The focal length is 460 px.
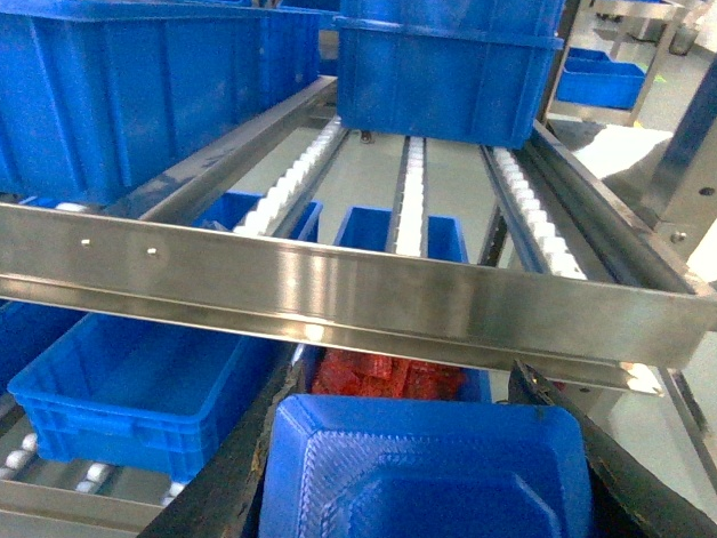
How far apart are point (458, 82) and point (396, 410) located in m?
0.753

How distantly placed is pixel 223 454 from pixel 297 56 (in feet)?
3.286

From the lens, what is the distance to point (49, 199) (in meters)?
0.440

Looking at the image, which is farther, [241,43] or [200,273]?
[241,43]

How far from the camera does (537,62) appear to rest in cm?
69.8

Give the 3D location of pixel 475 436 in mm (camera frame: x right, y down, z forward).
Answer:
(16, 23, 63)

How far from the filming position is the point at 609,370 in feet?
1.258

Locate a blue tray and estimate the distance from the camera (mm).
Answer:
(425, 482), 58 mm

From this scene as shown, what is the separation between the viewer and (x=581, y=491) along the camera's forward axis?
0.063 meters

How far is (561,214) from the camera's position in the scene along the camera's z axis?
1.892 feet

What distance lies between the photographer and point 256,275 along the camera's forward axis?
0.370 meters

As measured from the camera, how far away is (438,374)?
3.100 ft

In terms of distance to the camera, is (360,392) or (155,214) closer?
(155,214)

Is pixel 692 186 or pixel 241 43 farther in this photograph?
pixel 241 43

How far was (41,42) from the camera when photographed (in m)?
0.361

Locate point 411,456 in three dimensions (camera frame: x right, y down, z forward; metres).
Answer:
(0.007, 0.025, 0.060)

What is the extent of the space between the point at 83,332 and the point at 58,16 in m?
0.650

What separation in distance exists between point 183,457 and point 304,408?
75.0 cm
